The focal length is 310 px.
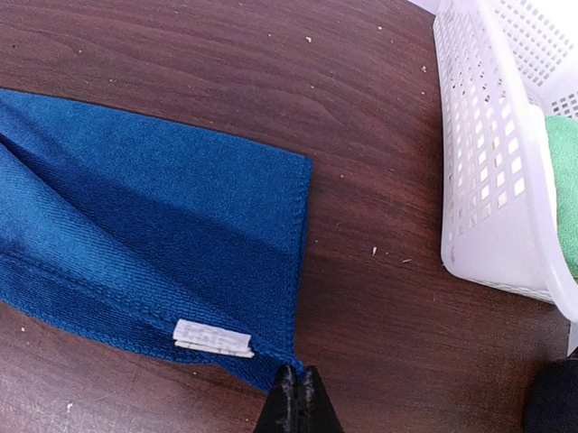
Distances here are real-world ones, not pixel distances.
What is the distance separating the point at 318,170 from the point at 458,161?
9.1cm

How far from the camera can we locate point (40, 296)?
4.73 inches

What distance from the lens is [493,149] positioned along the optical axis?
129mm

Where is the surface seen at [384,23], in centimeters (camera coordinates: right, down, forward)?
(9.1, -19.0, 25.6)

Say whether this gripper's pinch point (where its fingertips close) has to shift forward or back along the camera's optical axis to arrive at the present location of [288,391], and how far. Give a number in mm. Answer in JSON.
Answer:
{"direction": "back", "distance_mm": 18}

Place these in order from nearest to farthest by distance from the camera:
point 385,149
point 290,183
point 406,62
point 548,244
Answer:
point 548,244, point 290,183, point 385,149, point 406,62

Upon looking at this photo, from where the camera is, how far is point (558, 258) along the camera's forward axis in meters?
0.074

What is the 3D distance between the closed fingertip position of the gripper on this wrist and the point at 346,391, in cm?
7.6

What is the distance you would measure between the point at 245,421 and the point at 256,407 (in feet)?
0.034

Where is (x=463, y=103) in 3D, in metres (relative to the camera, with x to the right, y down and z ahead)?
(0.114, -0.075, 0.174)

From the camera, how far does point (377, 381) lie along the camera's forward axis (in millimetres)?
154

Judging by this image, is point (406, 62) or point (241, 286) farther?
point (406, 62)

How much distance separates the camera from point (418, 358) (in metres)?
0.163

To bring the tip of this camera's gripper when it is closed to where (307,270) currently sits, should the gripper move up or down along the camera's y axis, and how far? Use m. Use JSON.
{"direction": "up", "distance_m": 0.024}

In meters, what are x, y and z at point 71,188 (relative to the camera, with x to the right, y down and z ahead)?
(-0.122, -0.014, 0.138)

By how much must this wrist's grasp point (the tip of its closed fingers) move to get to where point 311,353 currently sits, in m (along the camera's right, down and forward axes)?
(0.008, 0.019, 0.059)

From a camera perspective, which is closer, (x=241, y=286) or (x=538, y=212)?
(x=538, y=212)

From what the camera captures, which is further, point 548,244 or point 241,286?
point 241,286

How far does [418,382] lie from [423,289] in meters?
0.060

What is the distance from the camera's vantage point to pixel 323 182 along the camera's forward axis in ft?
0.599

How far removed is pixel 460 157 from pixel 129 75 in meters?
0.225

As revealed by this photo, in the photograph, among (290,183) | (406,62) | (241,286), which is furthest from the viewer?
(406,62)

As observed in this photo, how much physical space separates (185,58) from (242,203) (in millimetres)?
119

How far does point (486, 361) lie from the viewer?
17.4 centimetres

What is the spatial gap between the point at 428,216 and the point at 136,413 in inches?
8.37

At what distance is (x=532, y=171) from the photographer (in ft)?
0.278

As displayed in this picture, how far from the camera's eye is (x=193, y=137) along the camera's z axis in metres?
0.165
